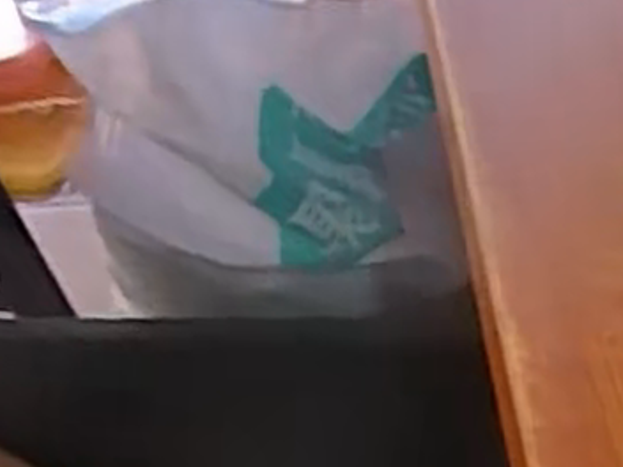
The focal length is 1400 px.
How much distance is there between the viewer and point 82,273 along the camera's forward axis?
1.40 m

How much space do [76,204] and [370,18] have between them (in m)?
0.64

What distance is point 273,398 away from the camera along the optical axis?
0.87 m

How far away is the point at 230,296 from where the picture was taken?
972 mm

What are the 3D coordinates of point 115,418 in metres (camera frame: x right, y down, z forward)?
(-0.122, 0.117, 0.902)

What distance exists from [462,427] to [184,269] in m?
0.23

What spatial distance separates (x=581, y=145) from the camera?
22.37 inches

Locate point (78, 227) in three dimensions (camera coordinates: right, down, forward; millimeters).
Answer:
(-220, -6, 1372)

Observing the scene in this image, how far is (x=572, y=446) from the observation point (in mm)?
405

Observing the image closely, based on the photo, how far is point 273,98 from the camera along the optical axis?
2.777 ft

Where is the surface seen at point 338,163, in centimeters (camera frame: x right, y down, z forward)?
(1.8, -4.4, 88.3)

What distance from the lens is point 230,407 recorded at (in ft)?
2.90

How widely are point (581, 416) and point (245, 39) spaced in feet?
1.41

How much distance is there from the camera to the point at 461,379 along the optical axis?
83.8cm

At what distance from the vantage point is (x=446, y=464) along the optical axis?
0.90 meters
